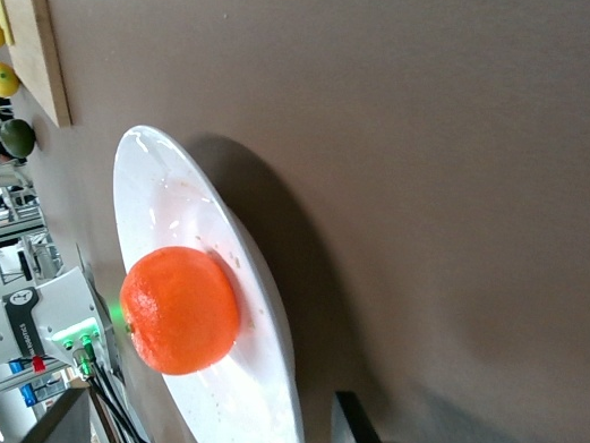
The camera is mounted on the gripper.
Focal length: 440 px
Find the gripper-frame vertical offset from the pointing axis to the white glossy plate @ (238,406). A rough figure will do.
5 cm down

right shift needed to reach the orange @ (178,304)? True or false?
false

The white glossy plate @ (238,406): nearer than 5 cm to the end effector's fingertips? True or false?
false

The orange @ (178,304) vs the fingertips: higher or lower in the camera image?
higher

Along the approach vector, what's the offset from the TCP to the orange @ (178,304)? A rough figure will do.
roughly 6 cm

